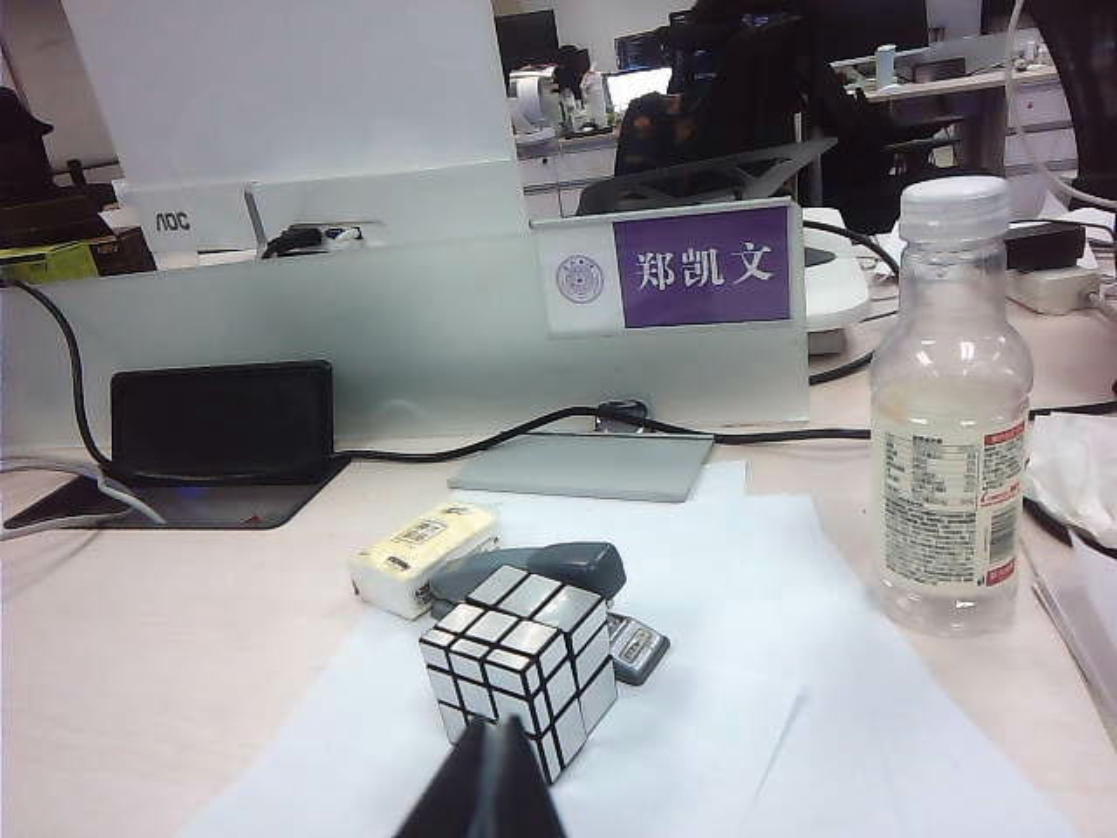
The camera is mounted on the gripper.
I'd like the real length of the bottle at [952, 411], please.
0.205 m

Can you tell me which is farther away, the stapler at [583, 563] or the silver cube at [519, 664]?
The stapler

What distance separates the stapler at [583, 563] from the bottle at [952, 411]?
0.173 m

